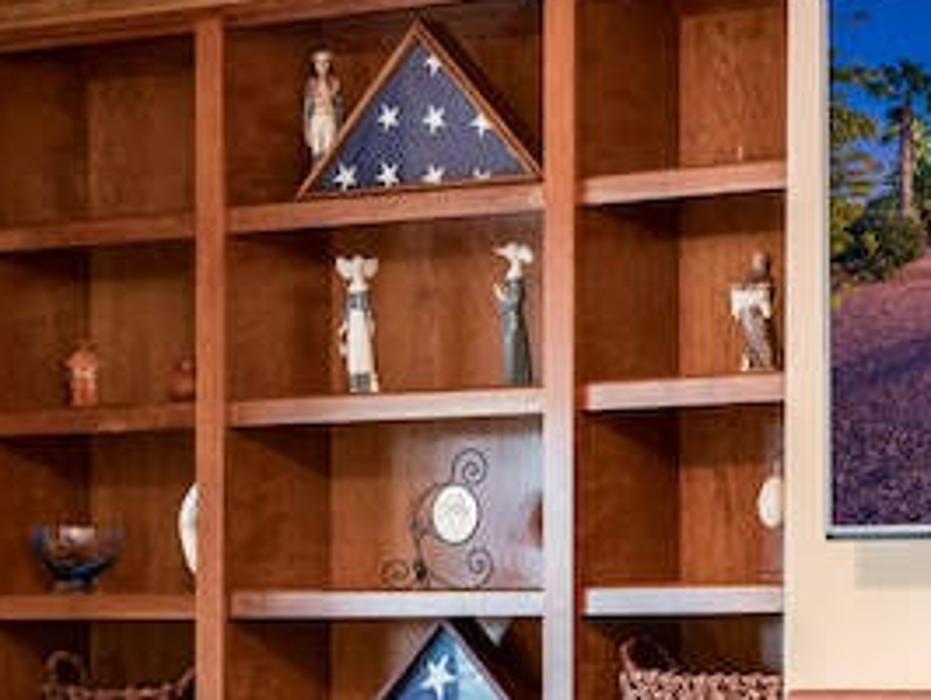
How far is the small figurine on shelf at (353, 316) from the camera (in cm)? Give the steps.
Endpoints: (357, 255), (356, 394)
Physical span ≈ 26.5 cm
Apparent span = √((357 - 356)² + (394 - 255)²) = 139 px
Focal length ≈ 3120 px
Distance = focal length · physical span / apparent span = 3120 · 26.5 / 139 = 594.8 cm
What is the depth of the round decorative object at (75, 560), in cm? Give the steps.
Endpoints: (31, 548), (121, 548)
Physical span ≈ 17.9 cm
Apparent span = 121 - 31 = 90 px
Distance = focal length · physical span / apparent span = 3120 · 17.9 / 90 = 620.5 cm
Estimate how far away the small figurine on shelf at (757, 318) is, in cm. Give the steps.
Endpoints: (753, 252), (762, 371)
Physical span ≈ 20.9 cm
Apparent span = √((762 - 753)² + (371 - 252)²) = 119 px
Distance = focal length · physical span / apparent span = 3120 · 20.9 / 119 = 548.0 cm
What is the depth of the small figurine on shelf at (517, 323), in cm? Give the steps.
Endpoints: (515, 241), (515, 387)
Physical span ≈ 26.8 cm
Apparent span = 387 - 241 = 146 px
Distance = focal length · physical span / apparent span = 3120 · 26.8 / 146 = 572.7 cm
